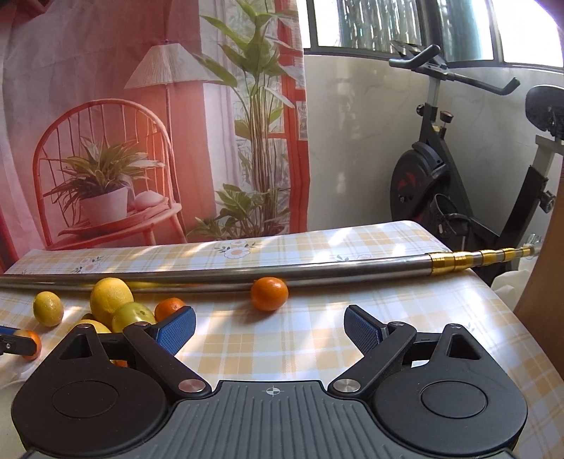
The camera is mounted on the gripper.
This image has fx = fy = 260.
[request] What's the lone mandarin's width?
[reply] Looks like 4.0 cm.
[request] Estimate how far from the lens the exercise bike is.
[reply] It's roughly 72.5 cm from the lens.
